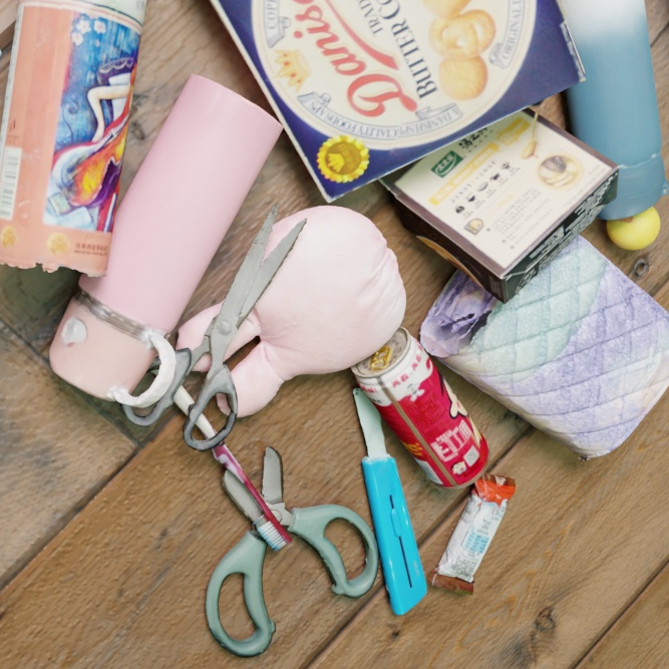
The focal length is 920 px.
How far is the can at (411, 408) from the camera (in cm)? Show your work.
Edge pixels: (378, 350), (476, 479)
Actual size across the line of sight ≈ 12.1 cm
Apparent size = sqrt((476 - 378)^2 + (479 - 350)^2) = 162 px
Depth = focal length * actual size / apparent size = 920 * 12.1 / 162 = 68.7 cm
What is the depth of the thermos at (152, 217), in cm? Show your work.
Edge pixels: (238, 93), (78, 389)
Actual size across the line of sight ≈ 20.4 cm
Apparent size = sqrt((238 - 78)^2 + (389 - 93)^2) = 336 px
Depth = focal length * actual size / apparent size = 920 * 20.4 / 336 = 55.9 cm
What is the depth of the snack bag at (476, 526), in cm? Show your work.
Edge pixels: (496, 475), (448, 589)
Actual size across the line of sight ≈ 10.3 cm
Apparent size = sqrt((496 - 448)^2 + (589 - 475)^2) = 124 px
Depth = focal length * actual size / apparent size = 920 * 10.3 / 124 = 76.4 cm
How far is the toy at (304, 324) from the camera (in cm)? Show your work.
Edge pixels: (232, 376), (387, 241)
Actual size across the line of sight ≈ 13.9 cm
Apparent size = sqrt((387 - 232)^2 + (376 - 241)^2) = 206 px
Depth = focal length * actual size / apparent size = 920 * 13.9 / 206 = 62.1 cm
